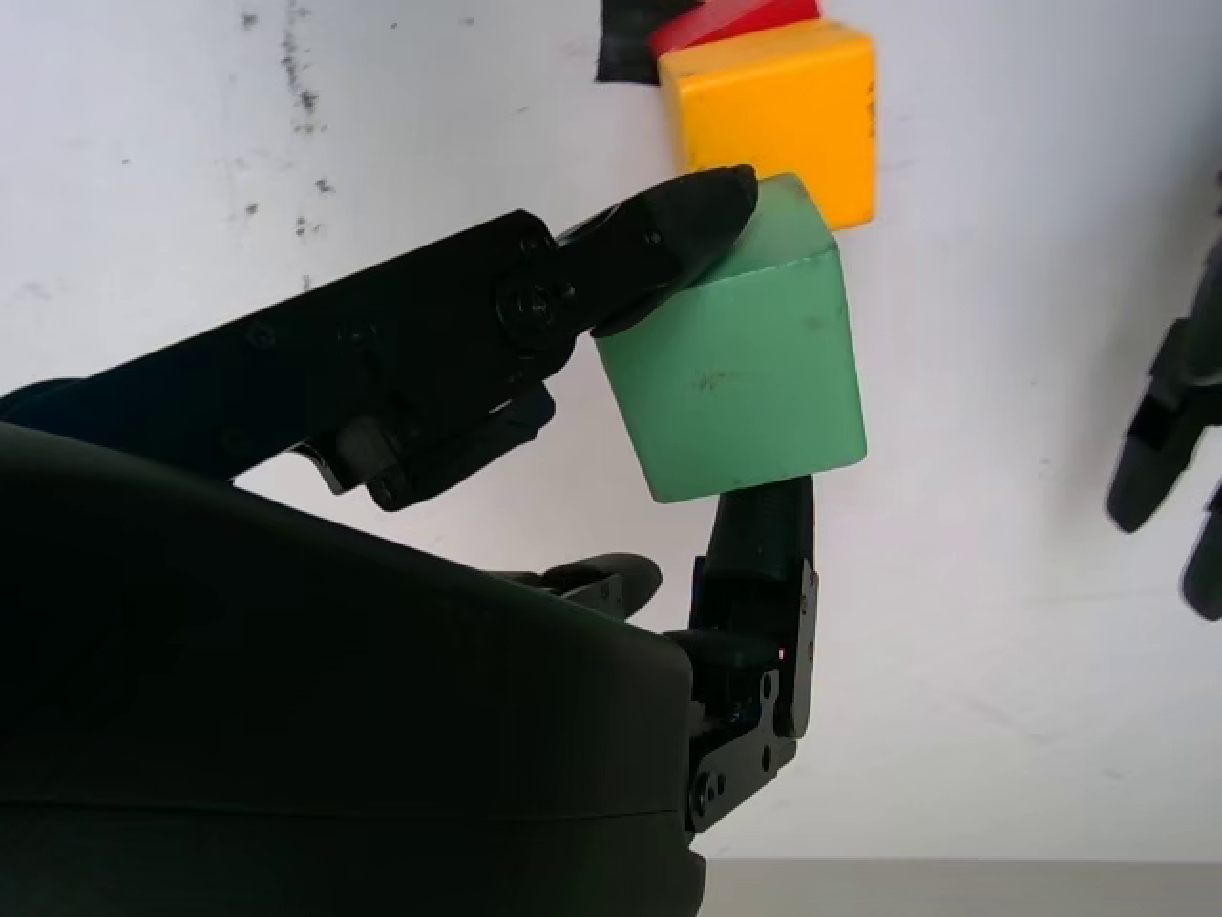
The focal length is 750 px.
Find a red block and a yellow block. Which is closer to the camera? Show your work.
Red block: pixel (684, 27), depth ≈ 23.6 cm
Yellow block: pixel (778, 100), depth ≈ 18.4 cm
Comparison: 18.4 < 23.6
Closer: yellow block
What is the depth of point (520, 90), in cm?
26.7
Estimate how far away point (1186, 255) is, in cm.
31.6
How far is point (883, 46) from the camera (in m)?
0.265
